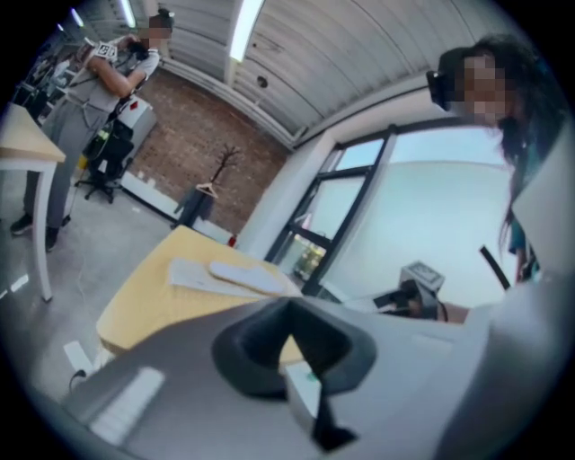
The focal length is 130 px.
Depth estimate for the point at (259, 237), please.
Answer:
It's 171.4 centimetres away.
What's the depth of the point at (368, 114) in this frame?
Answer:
Close to 113.7 centimetres.
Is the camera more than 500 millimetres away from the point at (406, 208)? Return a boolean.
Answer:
True
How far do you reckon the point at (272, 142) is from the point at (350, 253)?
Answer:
Straight line: 267.6 centimetres.
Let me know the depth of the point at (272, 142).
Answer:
The point at (272, 142) sits about 252.7 centimetres away.
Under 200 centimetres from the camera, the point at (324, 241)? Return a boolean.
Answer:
True
